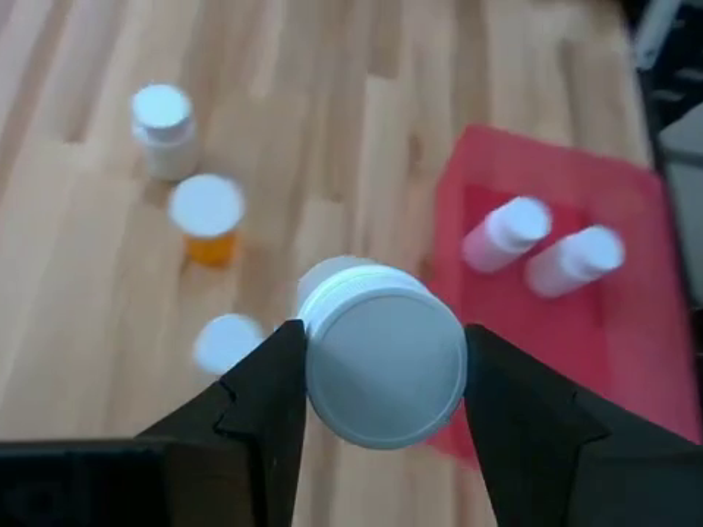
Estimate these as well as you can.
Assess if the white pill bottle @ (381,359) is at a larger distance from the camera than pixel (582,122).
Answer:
No.
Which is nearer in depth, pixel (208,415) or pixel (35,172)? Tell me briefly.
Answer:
From the camera's viewpoint, the closer of pixel (208,415) and pixel (35,172) is pixel (208,415).
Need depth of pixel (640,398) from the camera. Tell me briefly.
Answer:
The depth of pixel (640,398) is 37.7 cm.
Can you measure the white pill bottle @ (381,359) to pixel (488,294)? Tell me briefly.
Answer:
Measured in 3D, the distance from the white pill bottle @ (381,359) to pixel (488,294) is 32.8 cm.
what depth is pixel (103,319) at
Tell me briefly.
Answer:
Pixel (103,319) appears at a camera distance of 32.9 cm.
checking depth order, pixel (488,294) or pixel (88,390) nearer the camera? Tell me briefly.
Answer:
Of pixel (88,390) and pixel (488,294), the one nearer the lens is pixel (88,390).
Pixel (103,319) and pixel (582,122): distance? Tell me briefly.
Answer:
The estimated distance from pixel (582,122) to pixel (103,319) is 49.3 cm.
